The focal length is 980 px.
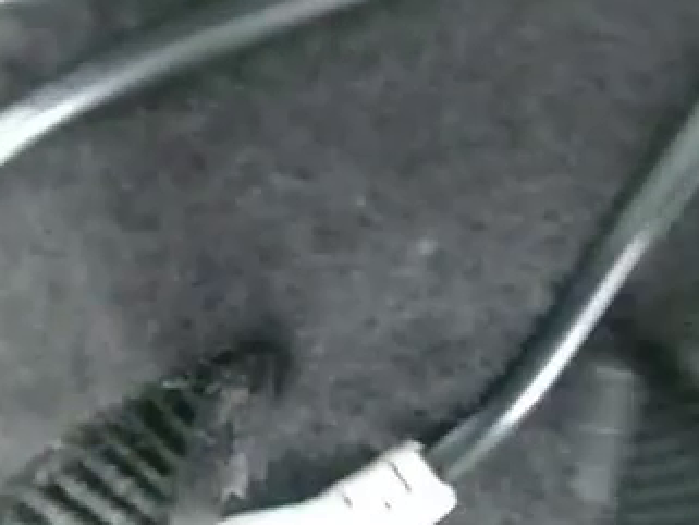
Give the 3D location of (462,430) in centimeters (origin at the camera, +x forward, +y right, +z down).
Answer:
(12.5, 1.4, 2.1)

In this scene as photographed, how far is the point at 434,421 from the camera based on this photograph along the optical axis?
12.6 cm

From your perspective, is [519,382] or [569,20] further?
[519,382]

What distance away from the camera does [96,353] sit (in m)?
0.116

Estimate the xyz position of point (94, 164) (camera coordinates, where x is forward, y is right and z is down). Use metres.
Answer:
(0.102, -0.026, -0.010)

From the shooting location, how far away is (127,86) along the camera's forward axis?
95 millimetres

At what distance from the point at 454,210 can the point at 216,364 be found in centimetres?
3.4

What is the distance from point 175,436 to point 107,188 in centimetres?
2.7

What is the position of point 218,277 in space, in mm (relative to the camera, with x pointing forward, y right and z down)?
(111, -15, 2)

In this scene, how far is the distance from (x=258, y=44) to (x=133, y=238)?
2.7cm

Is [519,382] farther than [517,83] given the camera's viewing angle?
Yes

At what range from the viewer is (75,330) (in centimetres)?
11.4

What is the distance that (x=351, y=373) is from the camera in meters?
0.120

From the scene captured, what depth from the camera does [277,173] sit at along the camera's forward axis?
0.104 m

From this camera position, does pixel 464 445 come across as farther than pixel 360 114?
Yes

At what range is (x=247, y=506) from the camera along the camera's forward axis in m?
0.133

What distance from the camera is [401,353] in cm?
11.9

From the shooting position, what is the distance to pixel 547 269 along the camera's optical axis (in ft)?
0.369

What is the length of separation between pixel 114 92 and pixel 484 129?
0.124 feet

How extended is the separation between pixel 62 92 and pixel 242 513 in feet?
0.210

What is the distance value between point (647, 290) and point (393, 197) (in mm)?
32
